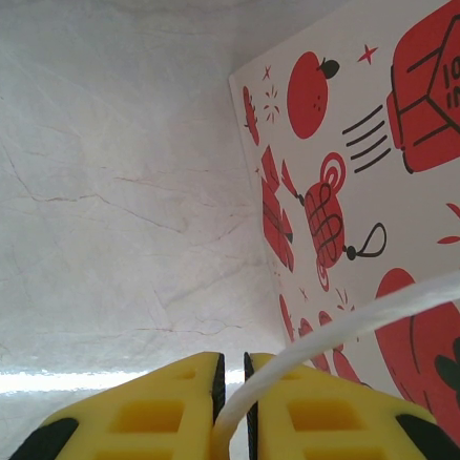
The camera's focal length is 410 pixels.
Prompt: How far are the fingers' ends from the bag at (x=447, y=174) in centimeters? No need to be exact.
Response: About 8 cm

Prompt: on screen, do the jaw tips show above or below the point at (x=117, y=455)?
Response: Above

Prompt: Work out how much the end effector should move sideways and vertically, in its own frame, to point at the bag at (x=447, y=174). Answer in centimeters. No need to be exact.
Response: 6 cm right and 3 cm up

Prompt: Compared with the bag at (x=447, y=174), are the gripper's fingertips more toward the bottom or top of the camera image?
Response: Bottom

